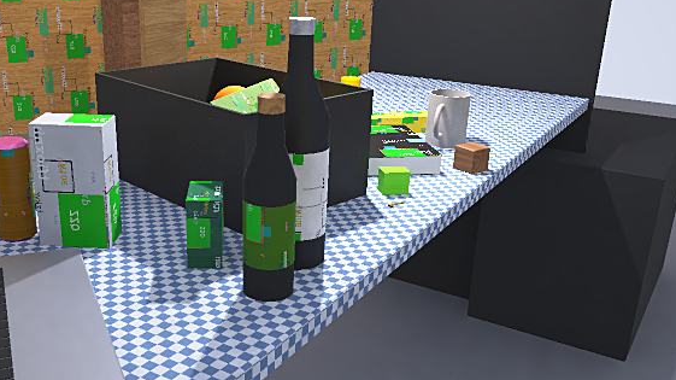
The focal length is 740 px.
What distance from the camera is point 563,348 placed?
2.05m

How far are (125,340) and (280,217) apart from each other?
20.9cm

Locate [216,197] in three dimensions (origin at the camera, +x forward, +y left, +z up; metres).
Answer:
(0.887, 0.148, -0.009)

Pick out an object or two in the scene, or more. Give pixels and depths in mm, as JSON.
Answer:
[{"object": "mug", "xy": [447, 117], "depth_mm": 1453}, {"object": "cube", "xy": [471, 157], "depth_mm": 1310}, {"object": "box", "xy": [205, 224], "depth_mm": 884}]

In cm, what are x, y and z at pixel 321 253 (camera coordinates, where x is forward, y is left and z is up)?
(92.8, 2.2, -8.1)

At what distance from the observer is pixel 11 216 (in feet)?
3.05

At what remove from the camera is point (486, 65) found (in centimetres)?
207.4

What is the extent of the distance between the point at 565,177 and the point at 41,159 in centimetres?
141.5

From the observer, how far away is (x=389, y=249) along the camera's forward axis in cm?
99.1

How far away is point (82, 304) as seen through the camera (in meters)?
0.77

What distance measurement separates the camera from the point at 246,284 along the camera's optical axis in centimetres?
83.6

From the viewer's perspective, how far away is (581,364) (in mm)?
1978

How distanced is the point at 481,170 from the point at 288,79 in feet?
1.88

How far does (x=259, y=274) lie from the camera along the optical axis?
820 mm
